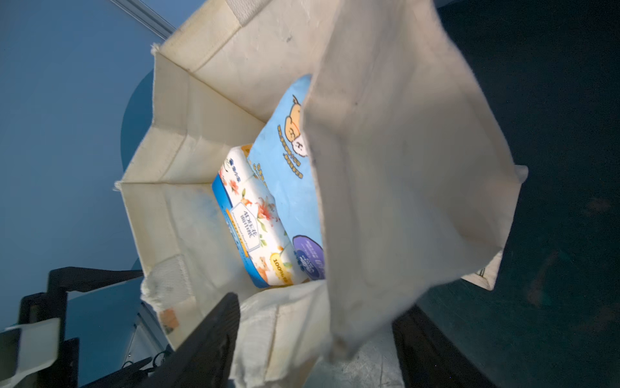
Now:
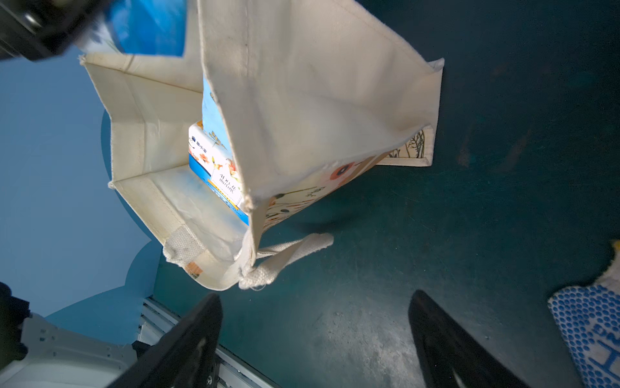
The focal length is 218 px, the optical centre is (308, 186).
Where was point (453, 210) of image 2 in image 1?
[511, 352]
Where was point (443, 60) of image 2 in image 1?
[527, 169]
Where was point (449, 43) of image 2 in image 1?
[536, 148]
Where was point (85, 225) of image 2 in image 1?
[94, 219]
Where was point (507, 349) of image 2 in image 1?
out of view
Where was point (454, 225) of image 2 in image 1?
[510, 370]
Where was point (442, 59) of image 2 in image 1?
[525, 167]
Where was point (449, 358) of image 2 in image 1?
on the gripper
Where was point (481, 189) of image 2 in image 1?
[552, 342]
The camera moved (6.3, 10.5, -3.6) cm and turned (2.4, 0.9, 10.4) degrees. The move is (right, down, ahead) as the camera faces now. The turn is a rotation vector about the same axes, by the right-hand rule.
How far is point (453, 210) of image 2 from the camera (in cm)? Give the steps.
Same point in image 1: (511, 352)
Lens distortion: small, but non-square pixels can throw off triangulation
Depth ≈ 26.3 cm
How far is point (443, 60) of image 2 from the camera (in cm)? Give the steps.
Same point in image 1: (527, 169)
Lens distortion: small, but non-square pixels can throw off triangulation
Depth ≈ 30.0 cm
